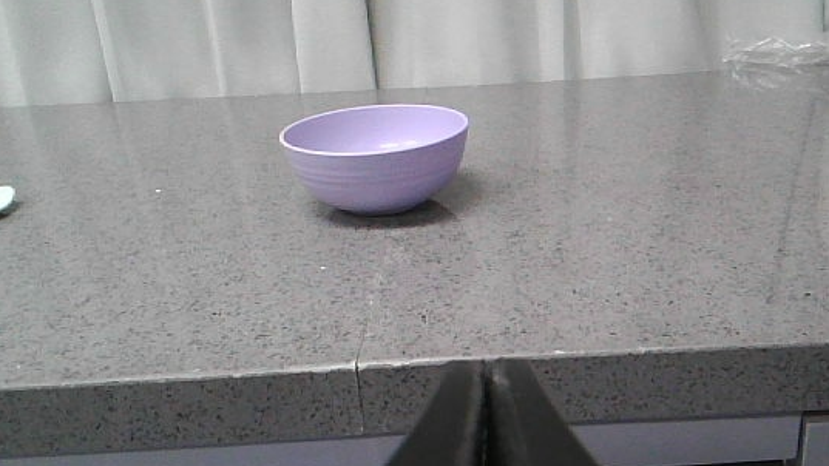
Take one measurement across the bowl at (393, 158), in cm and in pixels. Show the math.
True span ~ 11.5 cm
Opposite edges: (287, 158), (460, 158)
Span in the image = 460 - 287 = 173 px
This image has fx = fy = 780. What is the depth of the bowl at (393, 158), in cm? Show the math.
Distance from the camera = focal length * true span / span in the image = 780 * 11.5 / 173 = 51.8 cm
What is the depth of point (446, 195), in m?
0.581
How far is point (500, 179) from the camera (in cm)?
61.2
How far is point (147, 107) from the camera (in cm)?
92.3
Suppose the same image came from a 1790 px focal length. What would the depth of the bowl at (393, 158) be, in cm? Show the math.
Distance from the camera = focal length * true span / span in the image = 1790 * 11.5 / 173 = 119.0 cm
